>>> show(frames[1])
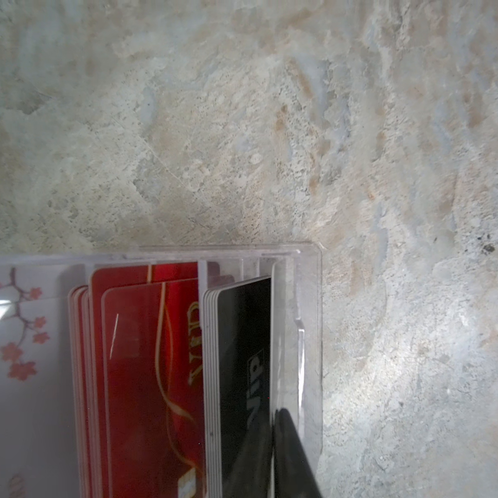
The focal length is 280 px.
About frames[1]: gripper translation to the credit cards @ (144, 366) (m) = left by 0.04 / up by 0.02 / forward by 0.01
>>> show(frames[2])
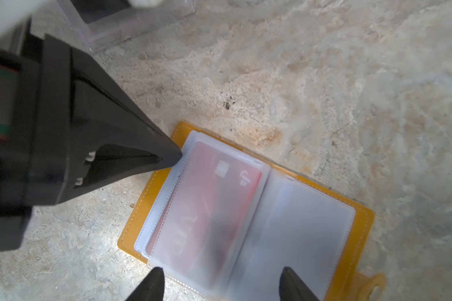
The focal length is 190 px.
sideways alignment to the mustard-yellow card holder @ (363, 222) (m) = right by 0.11
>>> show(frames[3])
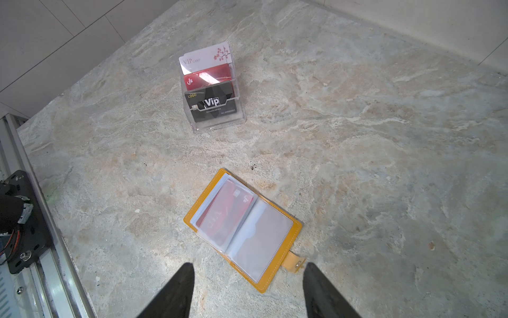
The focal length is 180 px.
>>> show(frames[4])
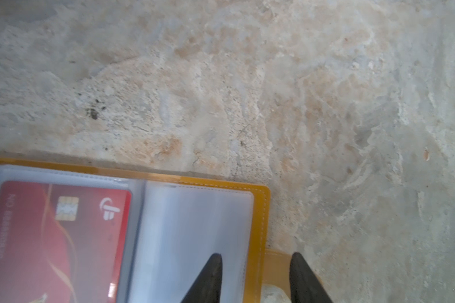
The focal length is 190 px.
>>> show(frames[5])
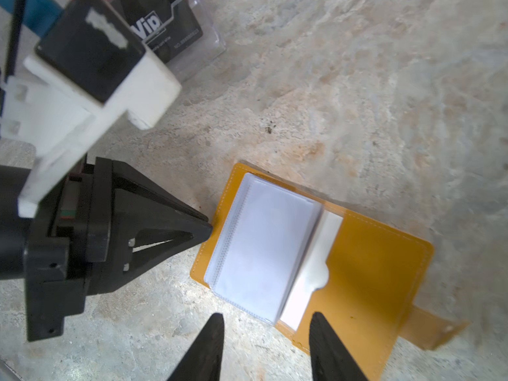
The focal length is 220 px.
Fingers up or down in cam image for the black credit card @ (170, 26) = up
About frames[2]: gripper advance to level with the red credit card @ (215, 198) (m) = 0.05
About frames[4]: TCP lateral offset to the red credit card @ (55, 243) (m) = left by 0.09
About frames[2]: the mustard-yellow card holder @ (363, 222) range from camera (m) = 0.14
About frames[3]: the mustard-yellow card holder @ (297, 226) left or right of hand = right
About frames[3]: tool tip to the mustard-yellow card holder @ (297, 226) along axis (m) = 0.14
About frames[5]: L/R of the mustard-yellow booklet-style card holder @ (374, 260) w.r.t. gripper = right
